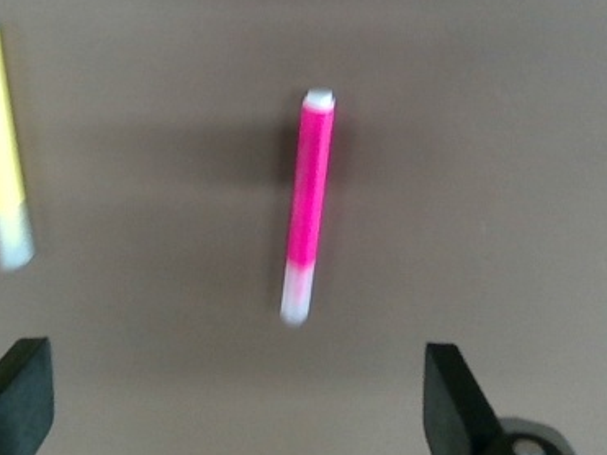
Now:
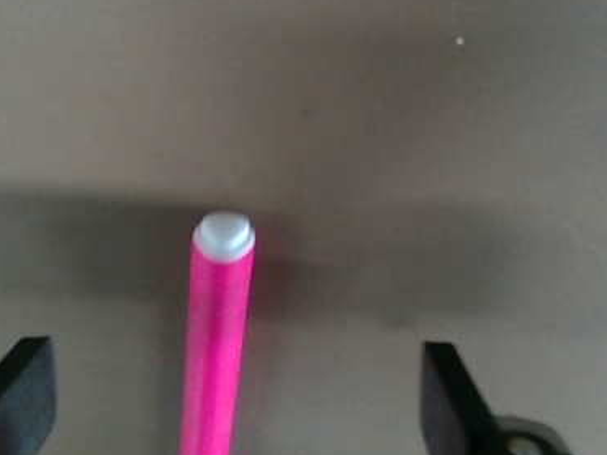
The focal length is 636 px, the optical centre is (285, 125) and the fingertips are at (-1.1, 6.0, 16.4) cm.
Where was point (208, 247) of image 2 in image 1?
[312, 105]
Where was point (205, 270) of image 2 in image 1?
[309, 118]
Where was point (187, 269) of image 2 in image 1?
[297, 124]
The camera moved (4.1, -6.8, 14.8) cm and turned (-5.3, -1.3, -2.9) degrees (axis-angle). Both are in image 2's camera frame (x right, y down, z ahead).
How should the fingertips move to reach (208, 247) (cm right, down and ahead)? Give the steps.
Match in image 1: (312, 105)
Lens distortion: small
Corrected for the turn = (312, 105) rotated by (5.3, 1.3, 2.9) degrees = (329, 48)
Disparity in y = 48 − 247 = -199 px
Pixels from centre = 48 − 125 = -77 px
Depth = (focal length × move down − pixels from centre × move ahead) / disparity = (636 × (-6.8) − (-77) × 14.8) / (-199) = (-4324.8 − (-1139.6)) / (-199) = -3185.2 / (-199) = 16.0 cm
Right of the camera = (x − centre x) × depth / focal length = (208 − 285) × 16.0 / 636 = -1.9 cm
Down from the camera = (y − centre y) × depth / focal length = (247 − 125) × 16.0 / 636 = 3.1 cm
Offset = (right, down, depth) − fingertips = (-1.9, 3.1, 16.0) − (-1.1, 6.0, 16.4) = (-0.8, -2.9, -0.4) cm
If I closed now, would that point be between the fingertips? no
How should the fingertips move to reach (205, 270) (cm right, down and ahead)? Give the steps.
Match in image 1: (309, 118)
Lens distortion: small
Corrected for the turn = (309, 118) rotated by (5.3, 1.3, 2.9) degrees = (325, 61)
Disparity in y = 61 − 270 = -209 px
Pixels from centre = 61 − 125 = -64 px
Depth = (focal length × move down − pixels from centre × move ahead) / disparity = (636 × (-6.8) − (-64) × 14.8) / (-209) = (-4324.8 − (-947.2)) / (-209) = -3377.6 / (-209) = 16.2 cm
Right of the camera = (x − centre x) × depth / focal length = (205 − 285) × 16.2 / 636 = -2.0 cm
Down from the camera = (y − centre y) × depth / focal length = (270 − 125) × 16.2 / 636 = 3.7 cm
Offset = (right, down, depth) − fingertips = (-2.0, 3.7, 16.2) − (-1.1, 6.0, 16.4) = (-0.9, -2.3, -0.2) cm
If I closed now, would that point be between the fingertips? no
